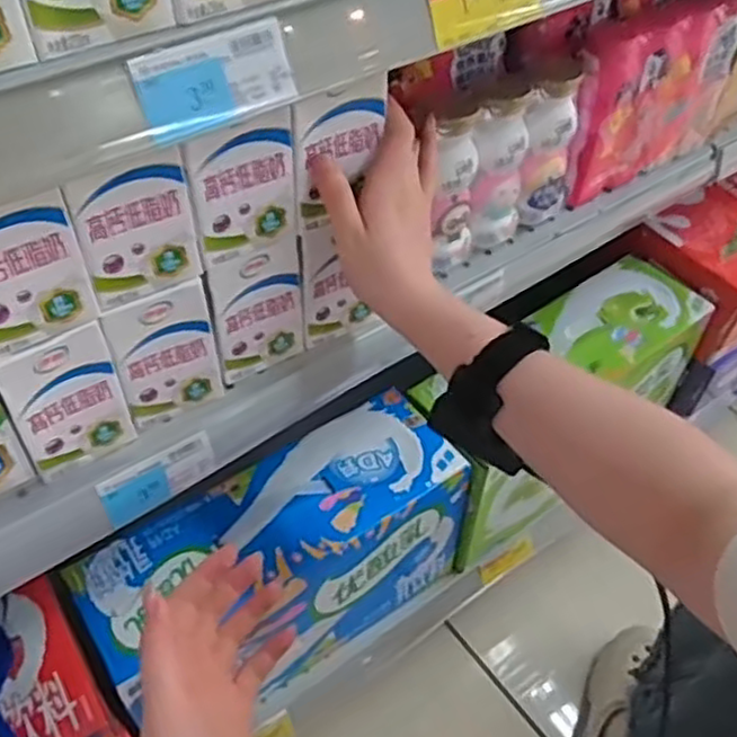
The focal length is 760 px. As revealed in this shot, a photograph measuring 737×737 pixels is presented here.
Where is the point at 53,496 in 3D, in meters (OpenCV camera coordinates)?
(-0.205, 0.083, 0.484)

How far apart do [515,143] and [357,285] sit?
0.656 feet

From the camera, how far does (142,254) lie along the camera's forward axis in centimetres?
41.7

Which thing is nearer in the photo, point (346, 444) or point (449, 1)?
point (449, 1)

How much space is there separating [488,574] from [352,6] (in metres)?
0.650

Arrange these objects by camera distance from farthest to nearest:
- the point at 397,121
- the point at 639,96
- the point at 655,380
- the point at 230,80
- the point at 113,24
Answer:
the point at 655,380 → the point at 639,96 → the point at 397,121 → the point at 230,80 → the point at 113,24

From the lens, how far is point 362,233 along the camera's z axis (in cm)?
45.8

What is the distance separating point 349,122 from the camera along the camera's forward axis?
1.470 feet

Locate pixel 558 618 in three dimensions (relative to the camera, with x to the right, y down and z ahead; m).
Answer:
(0.271, 0.358, 1.104)

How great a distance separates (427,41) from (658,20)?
0.940ft

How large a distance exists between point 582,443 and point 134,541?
15.29 inches

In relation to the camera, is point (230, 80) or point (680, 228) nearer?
point (230, 80)

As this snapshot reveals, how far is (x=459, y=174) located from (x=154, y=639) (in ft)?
1.263

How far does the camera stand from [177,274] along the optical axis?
439mm

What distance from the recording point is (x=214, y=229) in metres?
0.442

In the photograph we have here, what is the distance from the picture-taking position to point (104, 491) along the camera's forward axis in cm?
47.6

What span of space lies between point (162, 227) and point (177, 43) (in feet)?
0.337

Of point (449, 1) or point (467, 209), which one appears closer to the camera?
point (449, 1)

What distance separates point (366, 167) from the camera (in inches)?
18.57

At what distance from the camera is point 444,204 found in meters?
0.577

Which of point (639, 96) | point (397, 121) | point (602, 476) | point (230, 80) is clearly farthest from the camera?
point (639, 96)

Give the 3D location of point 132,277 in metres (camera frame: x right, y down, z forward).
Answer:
(-0.134, -0.051, 0.424)

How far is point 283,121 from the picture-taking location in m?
0.420
